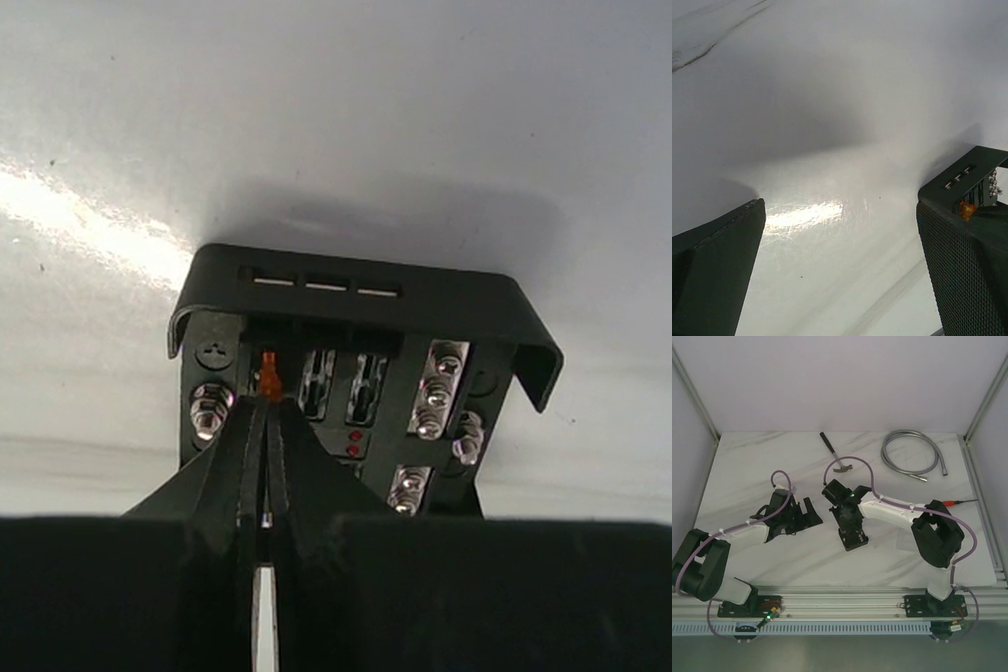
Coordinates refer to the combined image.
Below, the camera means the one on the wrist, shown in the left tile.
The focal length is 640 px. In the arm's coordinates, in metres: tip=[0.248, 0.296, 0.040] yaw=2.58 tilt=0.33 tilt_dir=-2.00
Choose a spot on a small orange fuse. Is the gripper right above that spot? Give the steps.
Small orange fuse: at (269, 374)
Spot straight below the gripper: (257, 390)
Offset right in the image ≈ 0.003 m
Offset up in the image ≈ 0.007 m
Image right, in the arm's axes = (cos(yaw), sin(yaw)) = (cos(2.58), sin(2.58)) = (-0.846, 0.533)
Image up, in the arm's axes = (-sin(yaw), cos(yaw)) = (-0.533, -0.846)
Move = offset right * image right + offset up * image up = 0.003 * (-0.846, 0.533) + 0.007 * (-0.533, -0.846) = (-0.006, -0.004) m
Target = tip + move = (0.248, 0.296) + (-0.006, -0.004) = (0.242, 0.292) m
Length of the move = sqrt((-0.006)^2 + (-0.004)^2) = 0.007 m
Lined up (within 0.02 m)? 0.007 < 0.02, so yes
